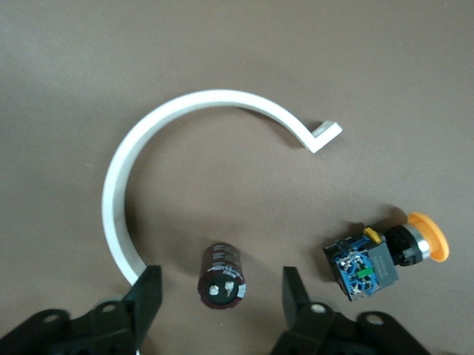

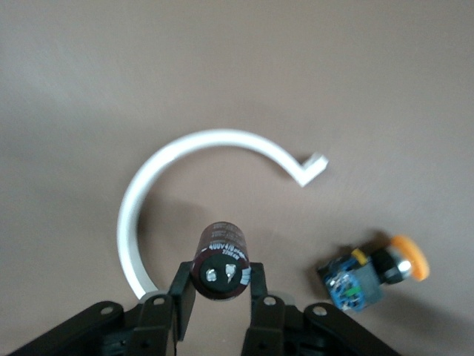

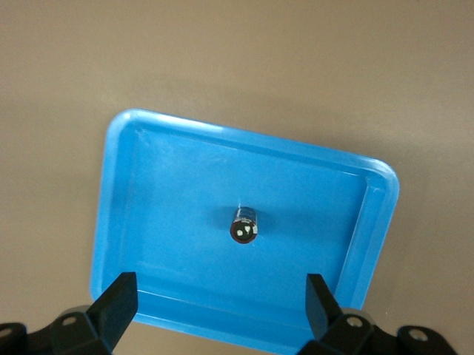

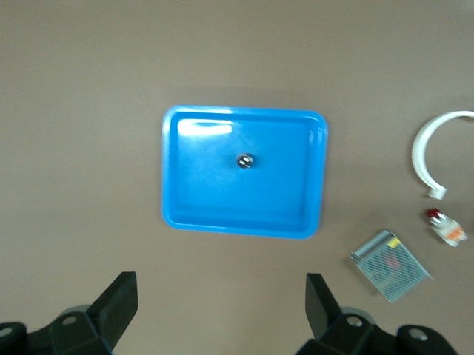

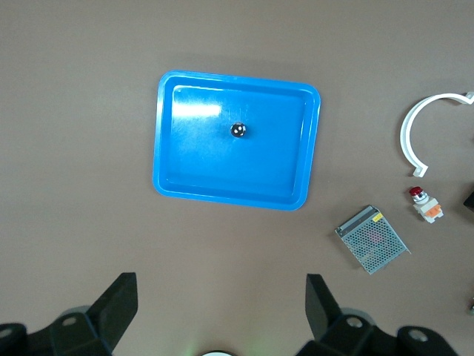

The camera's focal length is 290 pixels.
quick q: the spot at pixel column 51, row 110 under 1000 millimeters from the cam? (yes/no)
yes
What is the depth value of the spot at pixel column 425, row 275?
Roughly 664 millimeters.
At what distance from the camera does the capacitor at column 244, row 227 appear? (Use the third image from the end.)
312 millimeters, roughly.
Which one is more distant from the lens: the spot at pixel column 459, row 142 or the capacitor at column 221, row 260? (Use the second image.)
The spot at pixel column 459, row 142 is the farther one.
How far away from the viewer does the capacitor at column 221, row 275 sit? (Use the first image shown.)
Roughly 175 millimeters.
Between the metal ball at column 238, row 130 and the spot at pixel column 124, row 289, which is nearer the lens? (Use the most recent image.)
The spot at pixel column 124, row 289 sits closer.
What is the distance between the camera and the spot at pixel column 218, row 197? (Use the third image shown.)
The spot at pixel column 218, row 197 sits about 356 millimeters away.
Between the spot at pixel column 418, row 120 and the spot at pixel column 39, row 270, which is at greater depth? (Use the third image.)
Probably the spot at pixel column 39, row 270.
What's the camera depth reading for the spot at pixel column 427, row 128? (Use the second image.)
About 246 millimeters from the camera.
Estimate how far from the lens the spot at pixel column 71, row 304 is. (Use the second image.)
Close to 239 millimeters.
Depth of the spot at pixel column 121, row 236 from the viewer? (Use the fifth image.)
About 672 millimeters.
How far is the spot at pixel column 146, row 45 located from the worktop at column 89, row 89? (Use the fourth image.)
About 161 millimeters, straight-line.
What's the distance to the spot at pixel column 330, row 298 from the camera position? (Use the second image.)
Its depth is about 232 millimeters.
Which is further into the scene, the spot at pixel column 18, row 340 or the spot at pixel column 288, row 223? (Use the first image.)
That would be the spot at pixel column 288, row 223.
